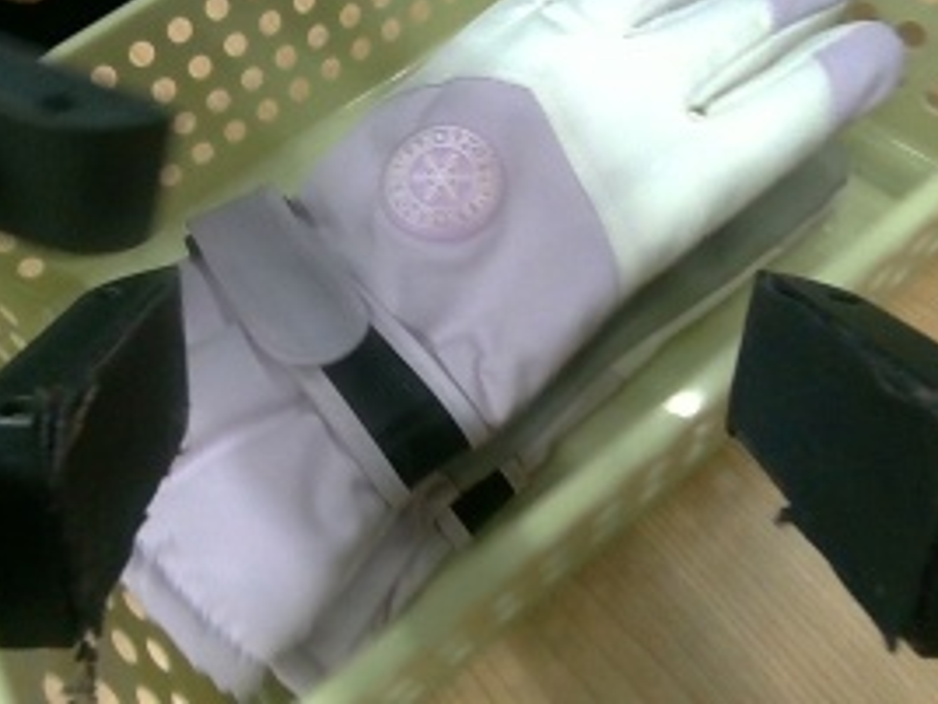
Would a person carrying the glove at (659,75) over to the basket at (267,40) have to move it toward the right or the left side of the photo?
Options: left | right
left
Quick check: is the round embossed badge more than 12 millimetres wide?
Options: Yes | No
Yes
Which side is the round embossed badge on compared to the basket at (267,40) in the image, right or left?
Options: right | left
right
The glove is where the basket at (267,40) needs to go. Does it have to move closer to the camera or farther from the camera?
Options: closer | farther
closer
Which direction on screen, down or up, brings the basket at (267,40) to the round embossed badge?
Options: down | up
down
